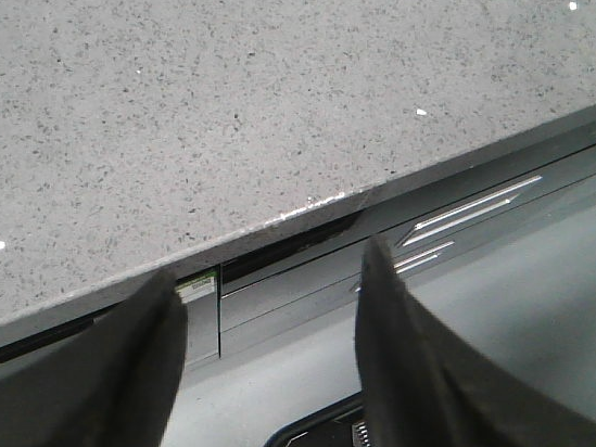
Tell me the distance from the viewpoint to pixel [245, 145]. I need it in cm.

It's about 28.0 centimeters away.

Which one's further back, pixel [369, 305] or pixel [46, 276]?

Pixel [46, 276], it's more distant.

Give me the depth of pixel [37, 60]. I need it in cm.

28.1 centimeters from the camera.

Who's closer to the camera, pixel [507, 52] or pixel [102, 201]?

Looks like pixel [102, 201].

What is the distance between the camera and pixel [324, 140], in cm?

28.7 centimeters or so.

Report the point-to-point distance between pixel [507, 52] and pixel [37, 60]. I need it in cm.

The distance is about 27.2 centimeters.

